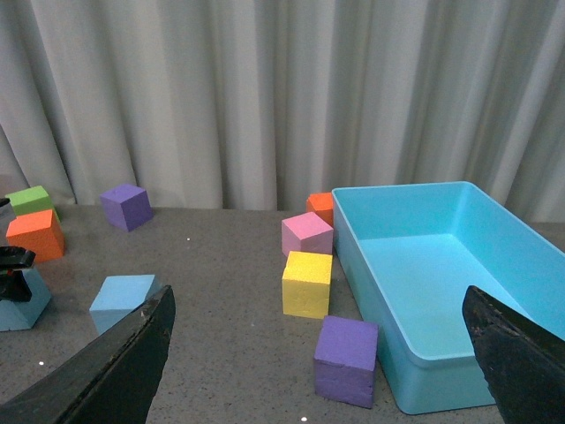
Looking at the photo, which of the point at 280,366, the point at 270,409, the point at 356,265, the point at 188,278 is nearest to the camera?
the point at 270,409

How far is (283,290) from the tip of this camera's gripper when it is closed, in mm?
347

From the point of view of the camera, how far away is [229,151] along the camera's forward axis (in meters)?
0.699

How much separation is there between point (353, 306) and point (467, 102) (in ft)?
1.326

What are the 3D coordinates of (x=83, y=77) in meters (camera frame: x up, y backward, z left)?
(0.233, -0.583, 0.334)

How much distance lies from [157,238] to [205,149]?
7.38 inches

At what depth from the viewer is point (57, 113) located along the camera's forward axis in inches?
25.50

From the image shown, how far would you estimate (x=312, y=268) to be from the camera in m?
0.446

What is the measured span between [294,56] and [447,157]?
34.1 cm

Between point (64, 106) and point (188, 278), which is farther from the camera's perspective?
point (64, 106)

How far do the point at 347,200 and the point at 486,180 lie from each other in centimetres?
32.3

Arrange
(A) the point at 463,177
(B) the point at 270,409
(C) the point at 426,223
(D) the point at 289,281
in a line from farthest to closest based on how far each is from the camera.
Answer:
1. (A) the point at 463,177
2. (C) the point at 426,223
3. (D) the point at 289,281
4. (B) the point at 270,409

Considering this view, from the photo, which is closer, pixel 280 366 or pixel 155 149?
pixel 280 366

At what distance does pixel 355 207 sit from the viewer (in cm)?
58.2

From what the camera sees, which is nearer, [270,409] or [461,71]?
[270,409]

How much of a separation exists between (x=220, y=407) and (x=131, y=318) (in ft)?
1.071

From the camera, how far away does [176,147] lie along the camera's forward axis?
66.0 centimetres

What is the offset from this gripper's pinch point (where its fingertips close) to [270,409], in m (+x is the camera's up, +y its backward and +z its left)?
(-0.174, -0.256, 0.020)

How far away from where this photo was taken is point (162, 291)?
94 millimetres

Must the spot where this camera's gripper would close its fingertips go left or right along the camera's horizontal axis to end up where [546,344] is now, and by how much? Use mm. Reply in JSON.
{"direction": "right", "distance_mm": 48}

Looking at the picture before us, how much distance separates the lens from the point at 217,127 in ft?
2.198

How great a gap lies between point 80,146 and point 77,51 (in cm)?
16.4

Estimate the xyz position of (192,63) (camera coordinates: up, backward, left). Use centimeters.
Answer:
(25.6, -58.5, 15.0)

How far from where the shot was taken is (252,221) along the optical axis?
2.232 feet

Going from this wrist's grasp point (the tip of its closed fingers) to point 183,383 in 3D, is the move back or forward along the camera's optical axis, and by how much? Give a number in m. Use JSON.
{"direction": "forward", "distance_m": 0.282}

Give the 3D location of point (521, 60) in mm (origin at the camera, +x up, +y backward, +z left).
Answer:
(260, -582, -398)

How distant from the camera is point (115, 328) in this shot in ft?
0.259
